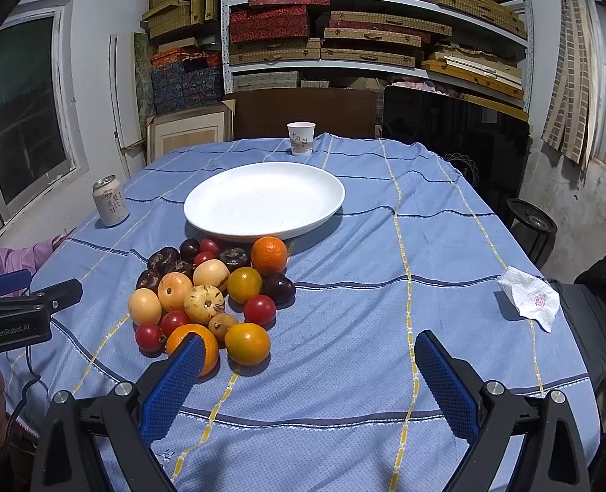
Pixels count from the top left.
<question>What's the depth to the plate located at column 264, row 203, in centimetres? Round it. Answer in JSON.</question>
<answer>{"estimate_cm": 43}</answer>
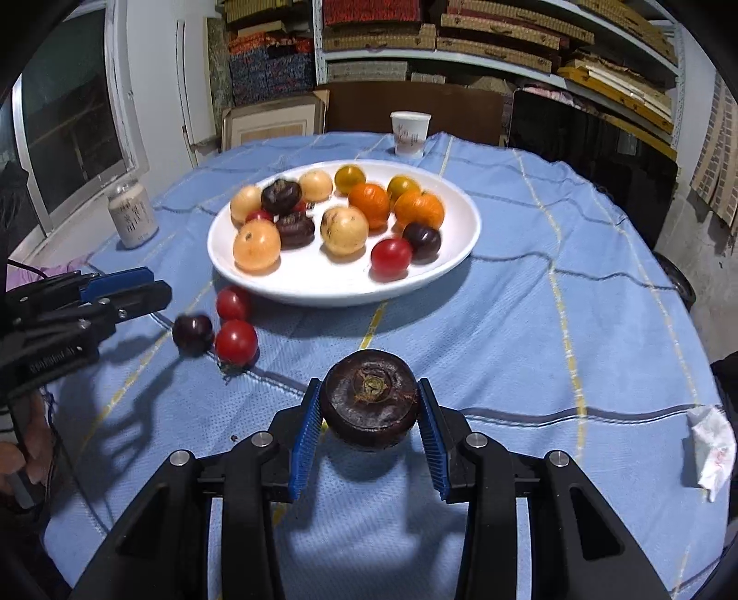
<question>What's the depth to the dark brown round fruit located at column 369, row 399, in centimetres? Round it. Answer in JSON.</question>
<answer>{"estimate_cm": 10}</answer>
